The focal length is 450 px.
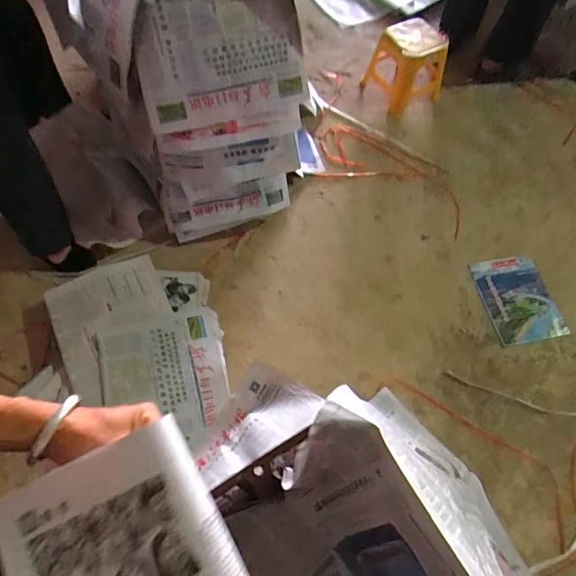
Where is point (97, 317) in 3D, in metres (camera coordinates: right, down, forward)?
(-0.464, 0.072, 1.092)

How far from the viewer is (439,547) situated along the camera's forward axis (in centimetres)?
50.5

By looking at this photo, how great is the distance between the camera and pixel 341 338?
1.208 m

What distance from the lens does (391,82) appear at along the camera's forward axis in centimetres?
161.4

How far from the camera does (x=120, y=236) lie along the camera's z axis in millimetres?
1269

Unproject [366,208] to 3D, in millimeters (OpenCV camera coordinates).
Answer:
(243, -247, 1394)

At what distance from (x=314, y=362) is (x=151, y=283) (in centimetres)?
47.1

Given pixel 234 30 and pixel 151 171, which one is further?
pixel 151 171

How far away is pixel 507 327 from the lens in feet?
3.997

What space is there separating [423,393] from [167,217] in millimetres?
827

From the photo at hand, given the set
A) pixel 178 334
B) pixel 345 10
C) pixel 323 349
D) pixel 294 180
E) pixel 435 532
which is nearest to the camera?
pixel 435 532

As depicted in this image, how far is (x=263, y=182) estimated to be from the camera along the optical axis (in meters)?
1.238

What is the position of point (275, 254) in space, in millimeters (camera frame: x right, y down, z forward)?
(-35, -96, 1289)

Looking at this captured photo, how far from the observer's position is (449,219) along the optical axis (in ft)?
4.461

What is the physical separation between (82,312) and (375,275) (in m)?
0.791

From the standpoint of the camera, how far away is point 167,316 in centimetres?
109.9

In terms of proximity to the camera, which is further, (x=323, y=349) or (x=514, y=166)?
(x=514, y=166)

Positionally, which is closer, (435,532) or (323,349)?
(435,532)

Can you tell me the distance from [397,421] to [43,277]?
3.263 feet

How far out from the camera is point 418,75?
1.553 meters

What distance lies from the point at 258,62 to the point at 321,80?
2.379ft

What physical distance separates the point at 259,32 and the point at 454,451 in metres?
1.034

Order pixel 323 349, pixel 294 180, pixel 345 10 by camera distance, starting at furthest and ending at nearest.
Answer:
1. pixel 345 10
2. pixel 294 180
3. pixel 323 349
